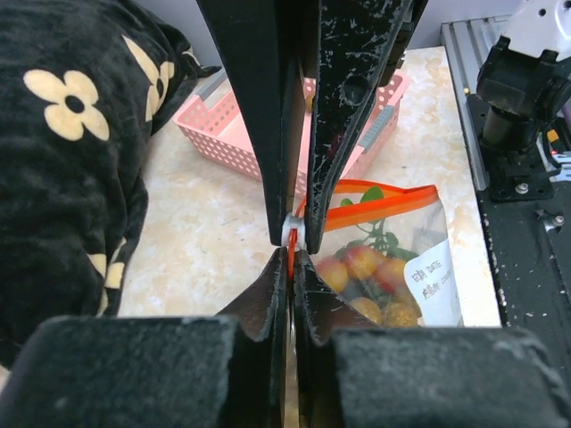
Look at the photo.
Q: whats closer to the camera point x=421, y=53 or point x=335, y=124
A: point x=335, y=124
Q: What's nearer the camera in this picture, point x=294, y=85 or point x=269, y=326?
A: point x=269, y=326
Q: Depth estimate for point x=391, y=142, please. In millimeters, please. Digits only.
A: 524
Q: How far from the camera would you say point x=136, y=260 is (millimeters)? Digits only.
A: 498
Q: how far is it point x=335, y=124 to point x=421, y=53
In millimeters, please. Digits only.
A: 623
